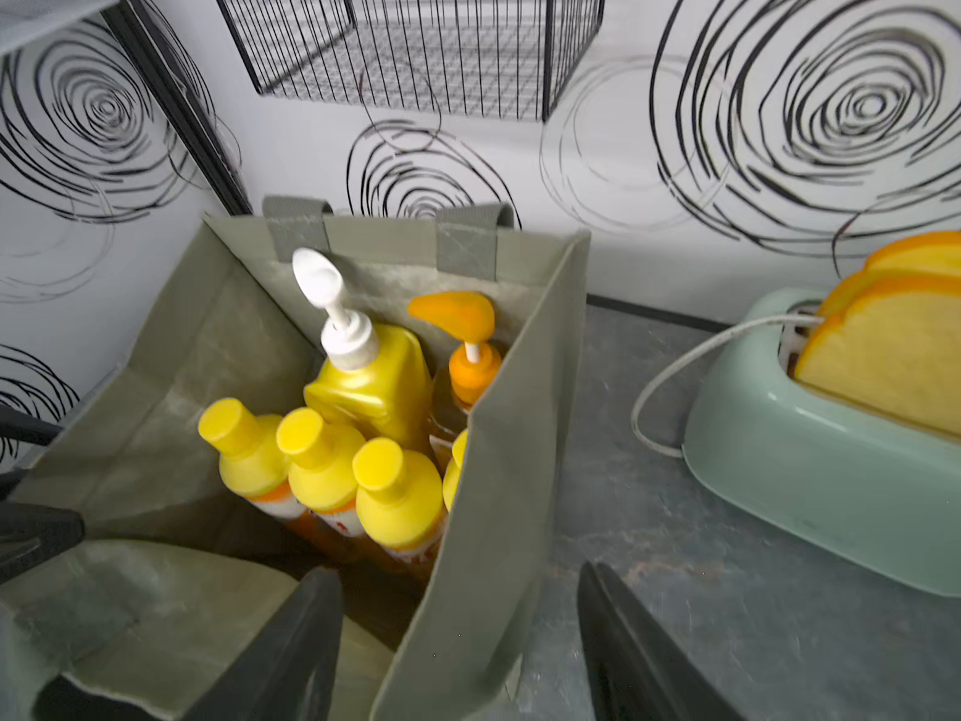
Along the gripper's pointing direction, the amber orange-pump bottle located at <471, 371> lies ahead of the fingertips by 16.7 centimeters.
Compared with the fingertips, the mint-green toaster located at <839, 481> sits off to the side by 27.3 centimeters to the right.
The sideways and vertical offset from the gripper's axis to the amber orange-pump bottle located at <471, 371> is 0.6 centimeters to the right and 4.1 centimeters down.
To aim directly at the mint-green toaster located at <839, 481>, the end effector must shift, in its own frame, down.
